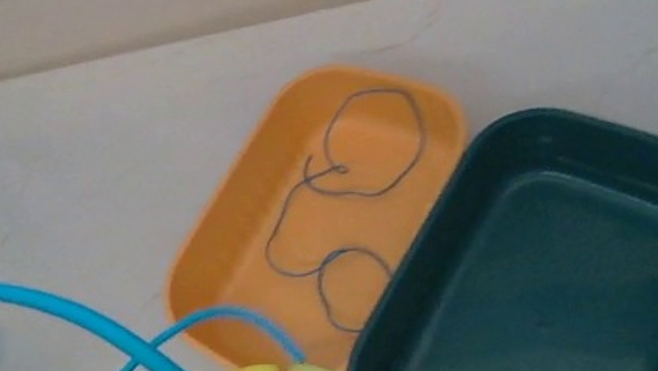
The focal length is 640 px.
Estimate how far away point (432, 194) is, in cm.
48.8
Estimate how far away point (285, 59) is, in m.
0.626
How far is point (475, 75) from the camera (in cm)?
53.2
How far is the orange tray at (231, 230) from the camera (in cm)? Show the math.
True size ≈ 20.8 cm
Edge pixels: (261, 312), (390, 73)
Size in pixels = sqrt((390 - 261)^2 + (312 - 73)^2) = 272 px
Distance = focal length * true size / size in pixels = 640 * 20.8 / 272 = 48.9 cm
